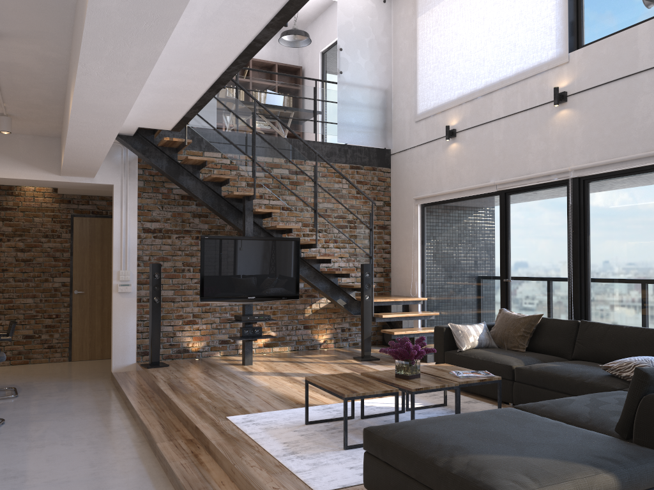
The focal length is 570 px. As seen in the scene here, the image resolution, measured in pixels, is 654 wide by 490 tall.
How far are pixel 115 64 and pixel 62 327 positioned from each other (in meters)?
6.19

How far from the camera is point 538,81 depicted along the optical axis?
6.01 metres

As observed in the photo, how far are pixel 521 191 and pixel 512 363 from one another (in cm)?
233

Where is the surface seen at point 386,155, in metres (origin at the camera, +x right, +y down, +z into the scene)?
(0.90, -1.49, 8.55)

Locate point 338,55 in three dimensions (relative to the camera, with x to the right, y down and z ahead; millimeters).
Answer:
(170, -2852, 8155)

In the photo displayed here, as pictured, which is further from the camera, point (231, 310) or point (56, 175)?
point (231, 310)

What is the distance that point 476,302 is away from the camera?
6940mm

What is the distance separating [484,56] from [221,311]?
454 cm

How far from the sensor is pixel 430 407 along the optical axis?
15.2 ft

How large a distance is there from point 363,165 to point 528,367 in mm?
4539

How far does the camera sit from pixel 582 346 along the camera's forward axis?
4854 millimetres

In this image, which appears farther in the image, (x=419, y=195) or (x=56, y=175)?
(x=419, y=195)

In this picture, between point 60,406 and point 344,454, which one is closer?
point 344,454

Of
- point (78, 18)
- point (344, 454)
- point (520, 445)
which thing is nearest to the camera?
point (520, 445)

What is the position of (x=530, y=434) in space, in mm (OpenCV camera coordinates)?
(952, 845, 2649)

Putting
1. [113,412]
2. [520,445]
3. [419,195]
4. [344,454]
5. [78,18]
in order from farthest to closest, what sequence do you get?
[419,195] → [113,412] → [344,454] → [78,18] → [520,445]

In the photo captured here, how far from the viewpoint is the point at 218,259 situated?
6398mm

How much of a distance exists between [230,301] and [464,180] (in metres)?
3.23

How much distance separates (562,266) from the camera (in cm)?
582

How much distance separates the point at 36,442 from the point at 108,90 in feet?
9.21

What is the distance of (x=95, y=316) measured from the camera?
27.3 feet

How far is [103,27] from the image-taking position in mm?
2498

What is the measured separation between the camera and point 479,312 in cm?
689
